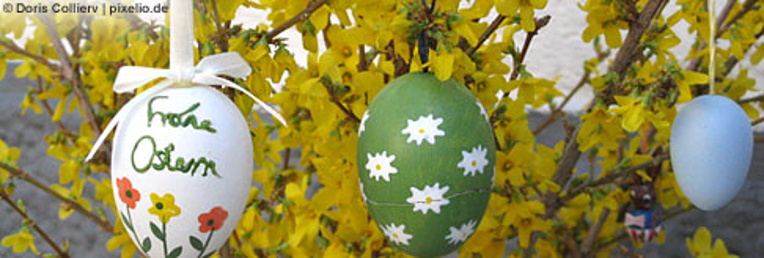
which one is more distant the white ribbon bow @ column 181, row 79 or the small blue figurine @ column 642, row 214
the small blue figurine

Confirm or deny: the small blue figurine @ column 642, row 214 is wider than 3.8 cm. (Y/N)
N

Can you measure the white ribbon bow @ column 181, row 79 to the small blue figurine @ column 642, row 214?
29.1 cm

